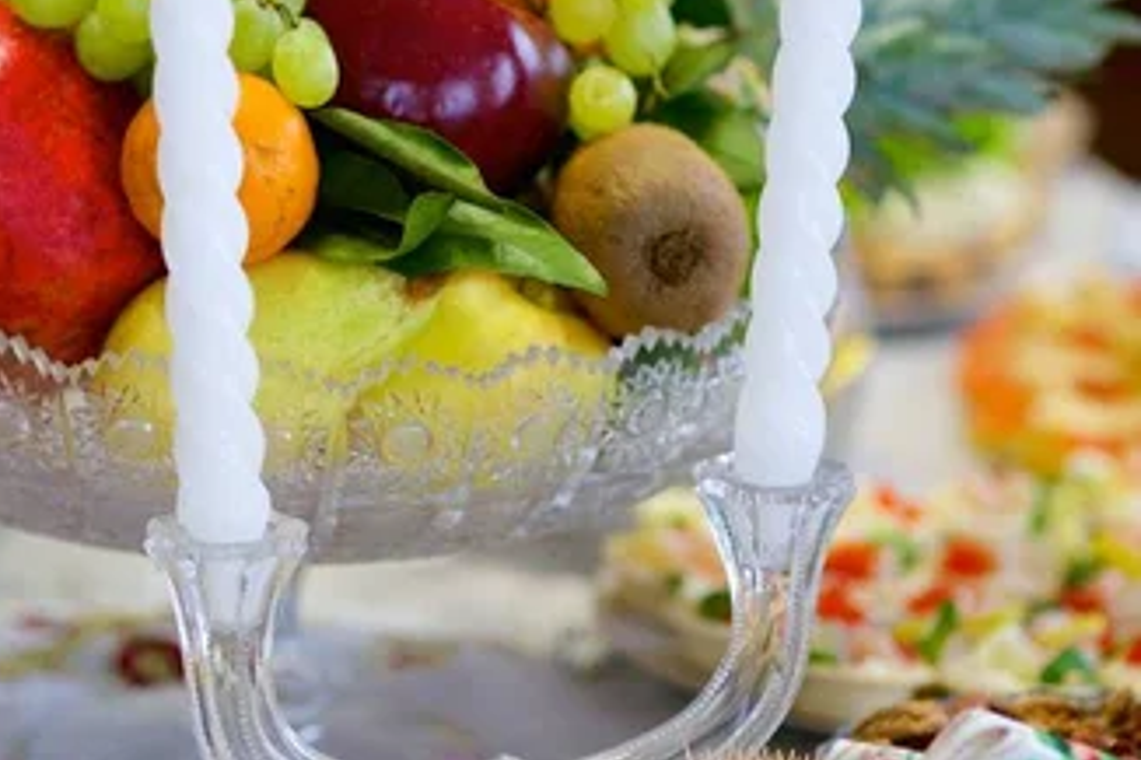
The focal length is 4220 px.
The distance from the kiwi fruit at pixel (656, 229) to the white taper candle at pixel (197, 110) is 197 millimeters.
The range from the camera to the kiwi fruit at pixel (656, 229) is 1210 millimeters.
The longest measurement of the green leaf garnish at pixel (428, 208) is around 87 millimeters.
From the viewpoint of this photo, the green leaf garnish at pixel (428, 208) is 1187 millimeters away.
The breadth of the orange fruit at pixel (260, 180) is about 54 millimeters.
Width-wise, the green leaf garnish at pixel (428, 208) comes in at 38 millimeters.
Edge to edge, the kiwi fruit at pixel (656, 229) spans 45 millimeters.
